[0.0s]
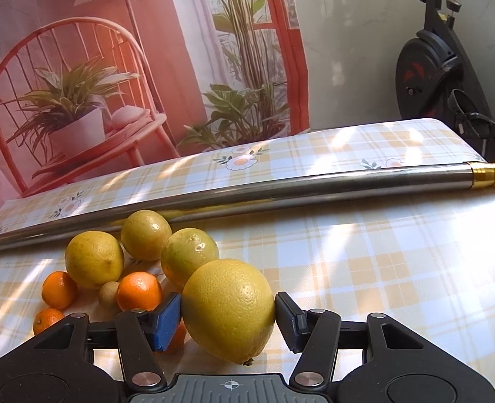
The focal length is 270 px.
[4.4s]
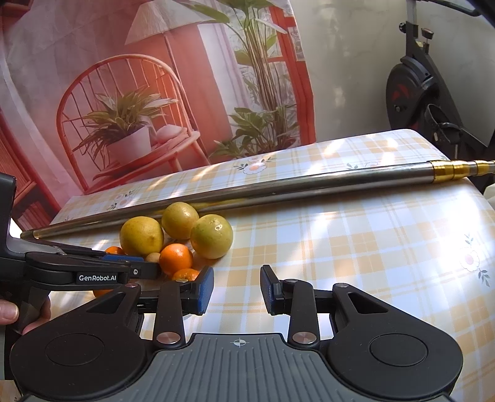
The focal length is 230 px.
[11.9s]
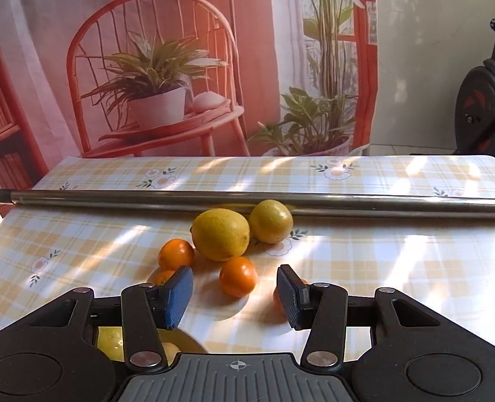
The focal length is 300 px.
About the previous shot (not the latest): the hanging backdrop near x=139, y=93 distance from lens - 56.9 cm
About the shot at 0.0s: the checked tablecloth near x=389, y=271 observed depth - 19.2 cm
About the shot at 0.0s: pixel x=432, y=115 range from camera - 83.7 cm
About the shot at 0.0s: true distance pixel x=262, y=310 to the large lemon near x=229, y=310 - 1.6 cm
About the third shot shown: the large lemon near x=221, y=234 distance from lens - 29.7 cm
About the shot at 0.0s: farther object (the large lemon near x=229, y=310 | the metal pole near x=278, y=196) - the metal pole
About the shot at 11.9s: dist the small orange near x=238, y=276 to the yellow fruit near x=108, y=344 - 13.2 cm
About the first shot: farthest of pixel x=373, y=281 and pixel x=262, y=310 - pixel x=373, y=281
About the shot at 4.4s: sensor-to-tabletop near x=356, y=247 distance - 20.9 cm
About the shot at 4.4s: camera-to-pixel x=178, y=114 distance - 66.4 cm
